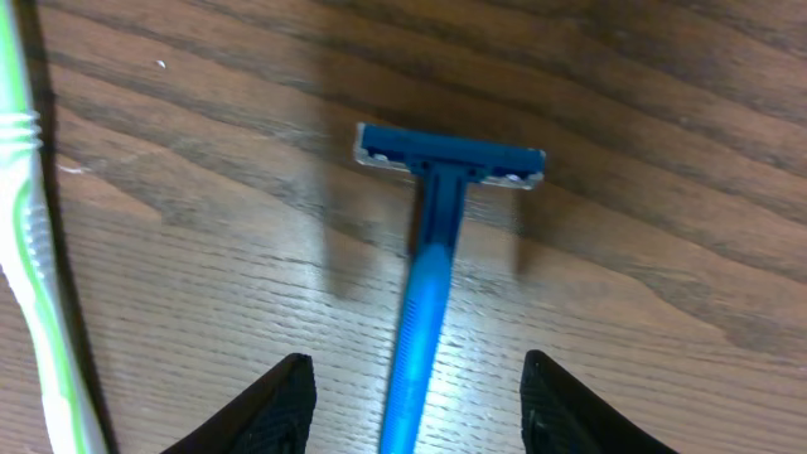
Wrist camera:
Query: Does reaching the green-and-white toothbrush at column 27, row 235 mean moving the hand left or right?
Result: Hmm, left.
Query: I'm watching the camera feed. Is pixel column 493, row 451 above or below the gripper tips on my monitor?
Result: In the photo, pixel column 493, row 451 is below the gripper tips.
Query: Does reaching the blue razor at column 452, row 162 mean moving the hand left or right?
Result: Hmm, right.
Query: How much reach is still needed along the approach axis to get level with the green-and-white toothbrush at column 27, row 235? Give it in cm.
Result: About 2.1 centimetres.
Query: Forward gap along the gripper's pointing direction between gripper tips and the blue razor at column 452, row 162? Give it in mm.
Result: The blue razor at column 452, row 162: 16 millimetres.
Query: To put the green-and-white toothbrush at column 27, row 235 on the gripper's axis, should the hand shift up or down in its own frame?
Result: Go up.
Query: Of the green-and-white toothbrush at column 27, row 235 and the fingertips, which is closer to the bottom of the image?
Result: The fingertips are nearer the bottom of the image than the green-and-white toothbrush at column 27, row 235.
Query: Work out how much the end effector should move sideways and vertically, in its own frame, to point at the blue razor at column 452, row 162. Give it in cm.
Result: Move 1.1 centimetres to the right and 4.6 centimetres up.
